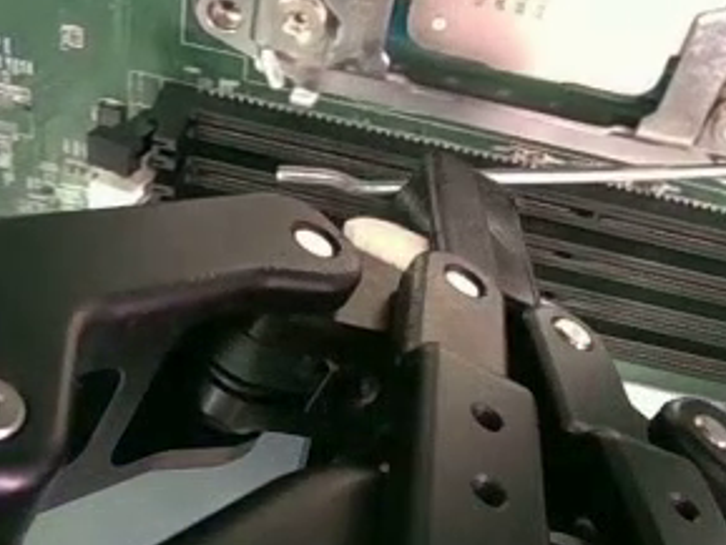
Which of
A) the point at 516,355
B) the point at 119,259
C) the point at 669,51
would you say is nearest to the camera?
the point at 119,259

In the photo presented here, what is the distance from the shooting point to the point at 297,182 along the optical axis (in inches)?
6.90

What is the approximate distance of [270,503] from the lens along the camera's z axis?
0.268ft

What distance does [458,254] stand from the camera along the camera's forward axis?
130mm

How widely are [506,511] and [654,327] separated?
0.395 feet

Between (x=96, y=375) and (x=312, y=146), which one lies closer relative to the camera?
(x=96, y=375)

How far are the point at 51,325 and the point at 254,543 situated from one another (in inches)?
0.94

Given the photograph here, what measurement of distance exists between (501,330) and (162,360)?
4.0 cm

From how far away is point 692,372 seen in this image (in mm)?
198

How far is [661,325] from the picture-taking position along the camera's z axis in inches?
7.53

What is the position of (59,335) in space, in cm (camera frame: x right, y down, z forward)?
(-2.4, 0.5, 8.0)

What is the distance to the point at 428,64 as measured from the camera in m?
0.155

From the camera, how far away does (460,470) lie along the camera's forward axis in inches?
3.26

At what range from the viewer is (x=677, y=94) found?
0.149 m

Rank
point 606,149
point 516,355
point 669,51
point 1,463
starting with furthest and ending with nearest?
point 606,149, point 669,51, point 516,355, point 1,463

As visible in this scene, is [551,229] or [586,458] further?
[551,229]

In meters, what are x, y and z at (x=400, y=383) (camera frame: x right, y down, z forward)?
(0.004, 0.011, 0.099)

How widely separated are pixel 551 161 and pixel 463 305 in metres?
0.064

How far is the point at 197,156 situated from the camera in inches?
6.87

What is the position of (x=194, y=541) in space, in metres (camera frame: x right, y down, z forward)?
(-0.013, 0.020, 0.075)

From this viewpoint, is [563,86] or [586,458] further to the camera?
[563,86]
